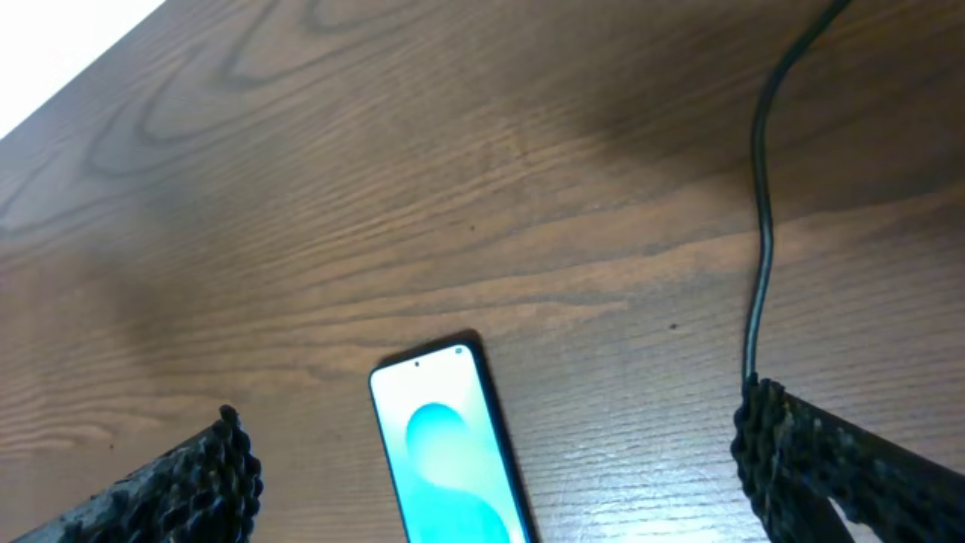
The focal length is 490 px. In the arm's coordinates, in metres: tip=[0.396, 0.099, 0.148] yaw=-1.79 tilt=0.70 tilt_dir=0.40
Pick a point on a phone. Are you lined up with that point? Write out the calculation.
Phone: at (457, 481)
Where the gripper would land if it went straight down: (623, 379)
Offset right in the picture: about -0.088 m
Offset up in the picture: about -0.057 m
Picture right, in the arm's axes = (cos(yaw), sin(yaw)) = (cos(-1.79), sin(-1.79)) = (-0.217, -0.976)
Picture up, in the arm's axes = (-sin(yaw), cos(yaw)) = (0.976, -0.217)
Move = offset right * picture right + offset up * picture up = -0.088 * (-0.217, -0.976) + (-0.057) * (0.976, -0.217) = (-0.037, 0.098) m
New position = tip + move = (0.396, 0.099) + (-0.037, 0.098) = (0.359, 0.197) m
Length of the move = sqrt((-0.037)^2 + 0.098^2) = 0.105 m
Lined up (within 0.02 m)? 0.105 >= 0.02, so no
